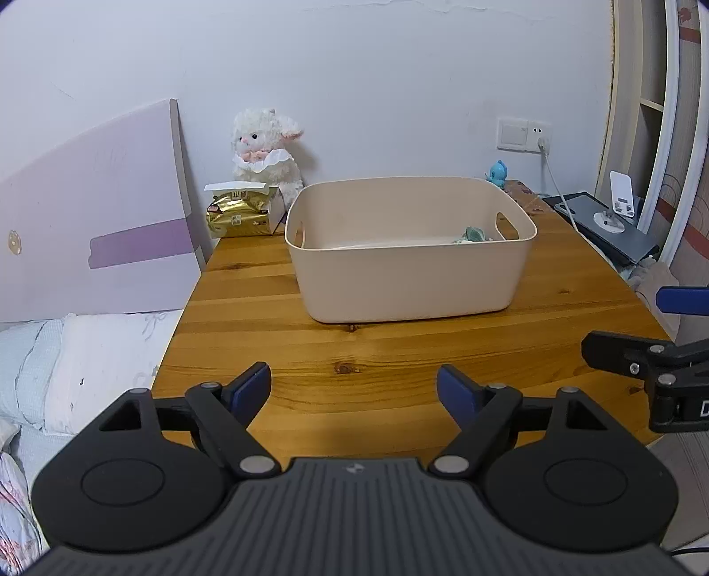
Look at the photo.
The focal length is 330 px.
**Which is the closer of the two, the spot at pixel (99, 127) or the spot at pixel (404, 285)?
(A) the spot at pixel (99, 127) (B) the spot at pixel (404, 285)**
(B)

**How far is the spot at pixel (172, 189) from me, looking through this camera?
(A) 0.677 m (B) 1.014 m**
(A)

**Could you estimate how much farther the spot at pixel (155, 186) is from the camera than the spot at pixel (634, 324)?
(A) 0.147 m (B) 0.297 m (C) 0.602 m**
(B)

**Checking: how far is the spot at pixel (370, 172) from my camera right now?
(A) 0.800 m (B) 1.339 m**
(A)

